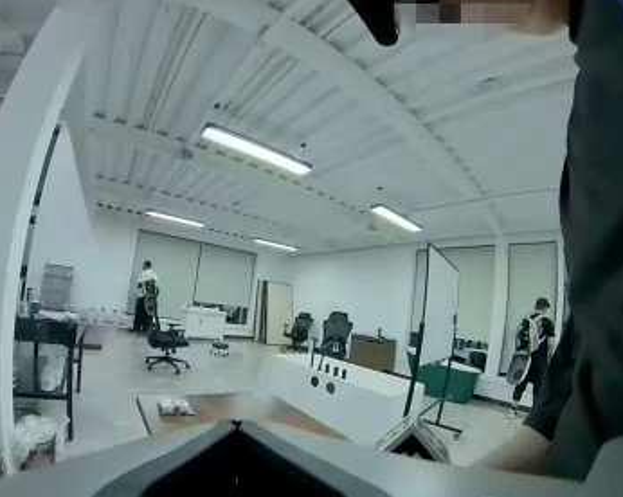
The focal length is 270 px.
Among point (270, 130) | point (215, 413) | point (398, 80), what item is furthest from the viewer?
point (270, 130)

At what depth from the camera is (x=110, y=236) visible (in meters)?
4.700

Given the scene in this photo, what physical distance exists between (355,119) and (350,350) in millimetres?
4048

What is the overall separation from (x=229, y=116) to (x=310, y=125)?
797mm

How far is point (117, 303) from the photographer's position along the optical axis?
15.174 feet

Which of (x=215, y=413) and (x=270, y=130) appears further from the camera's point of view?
(x=270, y=130)

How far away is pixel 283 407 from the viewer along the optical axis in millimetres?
971

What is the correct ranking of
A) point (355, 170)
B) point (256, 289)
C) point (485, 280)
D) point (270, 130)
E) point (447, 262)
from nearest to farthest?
point (447, 262) → point (270, 130) → point (355, 170) → point (485, 280) → point (256, 289)

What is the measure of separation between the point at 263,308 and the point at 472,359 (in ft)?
13.428

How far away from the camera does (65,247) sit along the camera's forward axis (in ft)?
14.090

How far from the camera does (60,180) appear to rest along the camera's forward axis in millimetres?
4371

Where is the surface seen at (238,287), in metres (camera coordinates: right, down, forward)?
(-1.506, 0.799, 5.498)

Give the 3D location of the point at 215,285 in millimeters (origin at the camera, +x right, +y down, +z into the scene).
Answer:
(-1952, 738, 5273)

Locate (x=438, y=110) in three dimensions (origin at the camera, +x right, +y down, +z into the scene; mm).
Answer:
(1139, -1195, 2318)

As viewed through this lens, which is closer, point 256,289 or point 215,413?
point 215,413

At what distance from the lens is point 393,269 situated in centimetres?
526.7

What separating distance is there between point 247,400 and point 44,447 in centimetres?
115.5

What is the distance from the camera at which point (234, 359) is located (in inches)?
176.56

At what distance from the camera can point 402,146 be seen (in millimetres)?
2925

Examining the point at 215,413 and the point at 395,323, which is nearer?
the point at 215,413

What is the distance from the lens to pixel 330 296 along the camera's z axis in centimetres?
571.5

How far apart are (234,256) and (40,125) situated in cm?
480.2

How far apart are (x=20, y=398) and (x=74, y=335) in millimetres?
725
